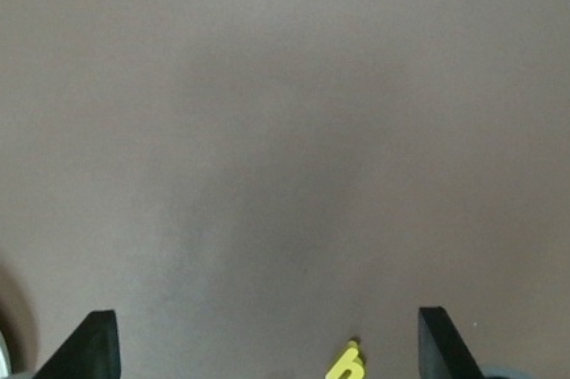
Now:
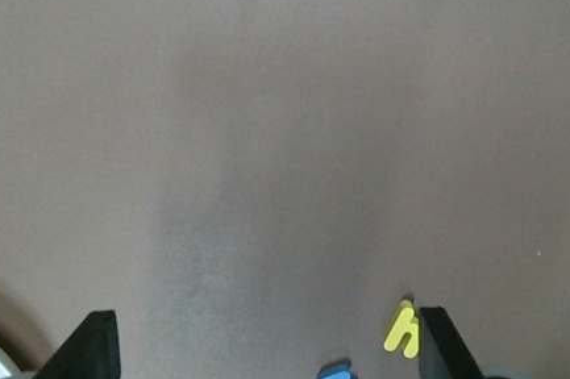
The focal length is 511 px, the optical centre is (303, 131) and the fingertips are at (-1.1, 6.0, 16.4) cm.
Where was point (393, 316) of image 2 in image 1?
[339, 353]
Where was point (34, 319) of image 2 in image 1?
[25, 292]
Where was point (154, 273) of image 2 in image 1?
[140, 271]
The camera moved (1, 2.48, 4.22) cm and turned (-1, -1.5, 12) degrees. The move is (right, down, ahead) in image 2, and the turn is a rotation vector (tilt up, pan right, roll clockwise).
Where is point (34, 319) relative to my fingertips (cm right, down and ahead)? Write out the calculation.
Match in image 1: (25, 292)
Lens distortion: small
With the camera's turn undone = (25, 292) rotated by (1, 1.5, -12) degrees = (81, 332)
Parallax in x = 81 - 34 = 47 px
Pixels from centre = 81 - 303 = -222 px
Depth = (focal length × move right - pixels from centre × move ahead) / parallax = (511 × 1 - (-222) × 4.22) / 47 = (511 - (-936.84)) / 47 = 1447.84 / 47 = 30.8 cm
Right of the camera ≈ -16.3 cm
Down from the camera ≈ 11.5 cm
From the fingertips = (right, down, depth) - fingertips = (-16.3, 11.5, 30.8) - (-1.1, 6.0, 16.4) = (-15.2, 5.5, 14.4) cm
Between the fingers? no
